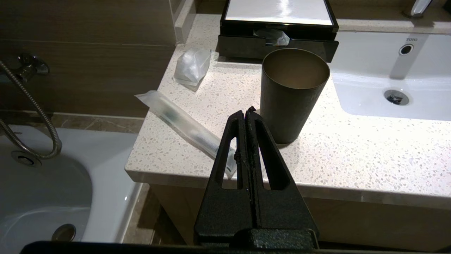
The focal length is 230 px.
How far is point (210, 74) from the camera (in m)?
0.43
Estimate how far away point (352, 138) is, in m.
0.33
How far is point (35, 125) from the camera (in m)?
0.70
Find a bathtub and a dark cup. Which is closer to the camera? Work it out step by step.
Bathtub: at (53, 197), depth: about 86.5 cm
Dark cup: at (292, 91), depth: about 24.0 cm
Depths: 24.0 < 86.5
Answer: dark cup
